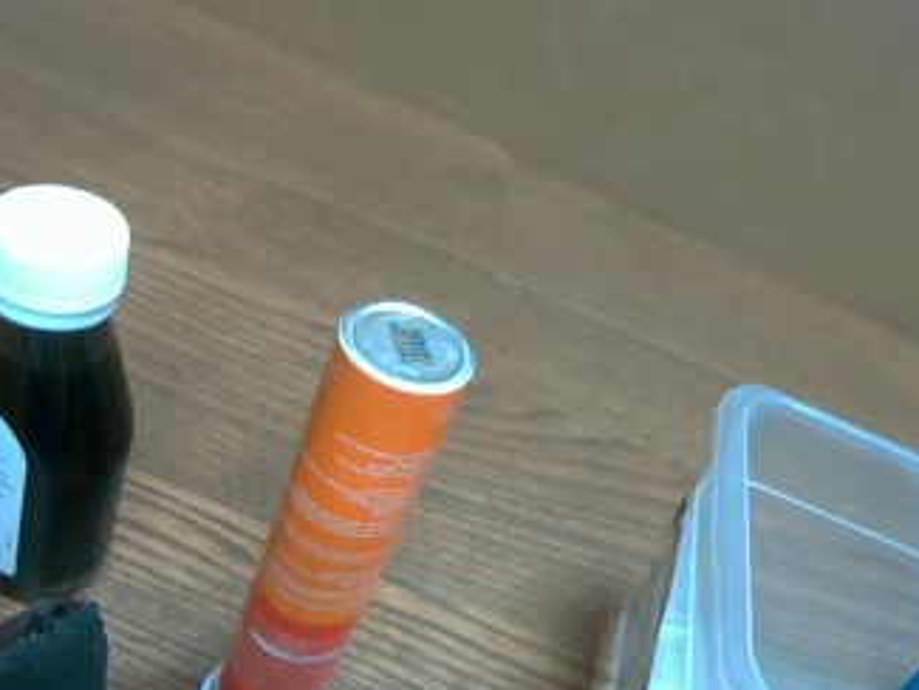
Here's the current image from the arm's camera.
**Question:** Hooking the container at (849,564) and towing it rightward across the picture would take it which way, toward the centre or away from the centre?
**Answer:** away from the centre

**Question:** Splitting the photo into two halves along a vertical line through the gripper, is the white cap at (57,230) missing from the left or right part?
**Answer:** right

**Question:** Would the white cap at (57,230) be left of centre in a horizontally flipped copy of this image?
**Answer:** no

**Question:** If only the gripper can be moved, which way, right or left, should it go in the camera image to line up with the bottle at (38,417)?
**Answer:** left

